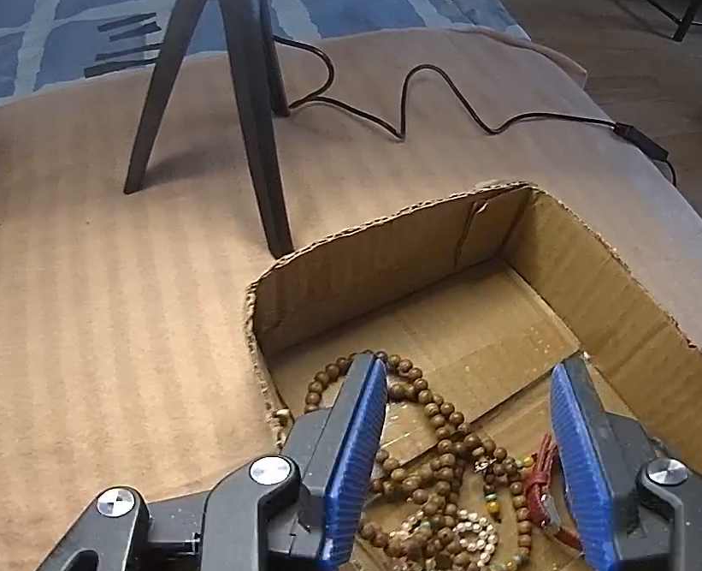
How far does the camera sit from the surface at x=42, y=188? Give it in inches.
12.5 inches
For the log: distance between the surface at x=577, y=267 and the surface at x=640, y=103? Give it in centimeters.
105.8 centimeters
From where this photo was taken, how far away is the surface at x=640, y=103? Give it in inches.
41.5 inches
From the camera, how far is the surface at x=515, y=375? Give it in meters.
0.258 meters
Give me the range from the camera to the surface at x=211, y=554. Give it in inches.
2.6 inches
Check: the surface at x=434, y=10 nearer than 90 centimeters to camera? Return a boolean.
true
